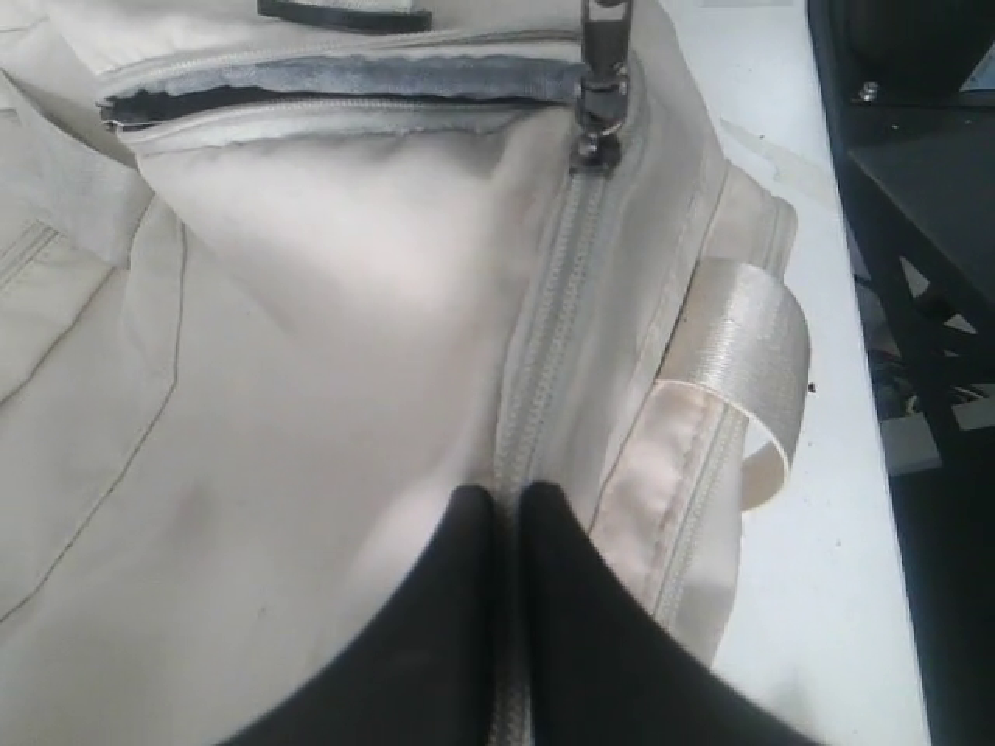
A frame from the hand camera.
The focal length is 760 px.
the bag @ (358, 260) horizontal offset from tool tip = Left 39 millimetres.
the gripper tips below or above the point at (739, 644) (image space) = Above.
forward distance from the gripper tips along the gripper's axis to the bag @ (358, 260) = 101 millimetres.
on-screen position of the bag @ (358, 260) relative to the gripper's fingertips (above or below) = Above.
